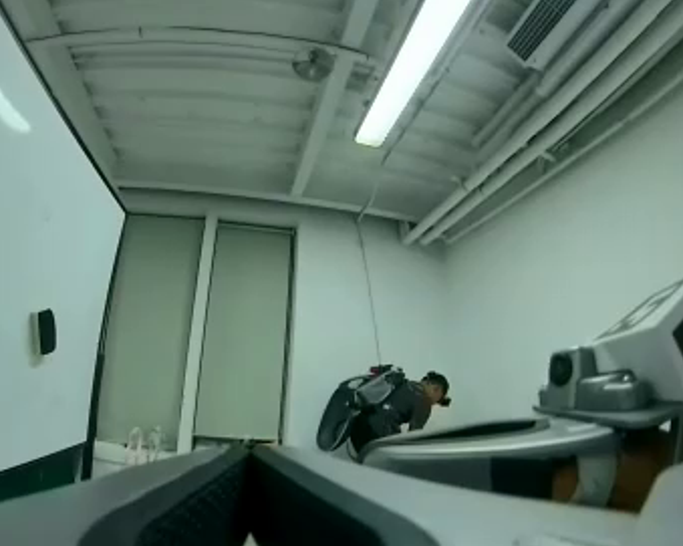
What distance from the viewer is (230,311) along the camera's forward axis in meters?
2.15

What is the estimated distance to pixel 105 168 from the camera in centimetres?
174.5

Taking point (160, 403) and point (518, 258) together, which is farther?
point (518, 258)

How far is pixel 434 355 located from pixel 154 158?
2.67 m

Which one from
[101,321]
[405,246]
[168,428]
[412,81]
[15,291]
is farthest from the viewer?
[405,246]

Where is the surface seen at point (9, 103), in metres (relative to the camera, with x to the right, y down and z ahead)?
(-0.545, -0.328, 0.294)

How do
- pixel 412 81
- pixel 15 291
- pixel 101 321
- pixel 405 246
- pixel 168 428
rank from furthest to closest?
pixel 405 246 > pixel 168 428 > pixel 412 81 > pixel 101 321 > pixel 15 291

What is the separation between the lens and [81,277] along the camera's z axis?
2.011ft

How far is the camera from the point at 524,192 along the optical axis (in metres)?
1.96

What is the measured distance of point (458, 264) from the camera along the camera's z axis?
2.62 m

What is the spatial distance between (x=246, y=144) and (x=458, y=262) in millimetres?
1914

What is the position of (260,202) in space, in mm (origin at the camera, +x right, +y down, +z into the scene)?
(-635, -586, 2396)

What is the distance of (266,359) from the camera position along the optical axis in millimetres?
2130

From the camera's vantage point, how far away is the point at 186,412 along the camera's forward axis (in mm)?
1756

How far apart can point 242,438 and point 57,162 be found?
2.03 metres

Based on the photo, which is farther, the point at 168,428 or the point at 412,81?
the point at 168,428

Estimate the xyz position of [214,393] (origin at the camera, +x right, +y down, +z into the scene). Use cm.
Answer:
(-87.4, 86.9, 191.6)

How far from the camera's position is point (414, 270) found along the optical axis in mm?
2604

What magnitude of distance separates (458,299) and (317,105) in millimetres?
1814

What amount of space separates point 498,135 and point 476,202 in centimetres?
44.8

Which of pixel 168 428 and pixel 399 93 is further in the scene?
pixel 168 428

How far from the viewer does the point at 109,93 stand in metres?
1.38

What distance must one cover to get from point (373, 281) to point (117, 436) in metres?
2.27
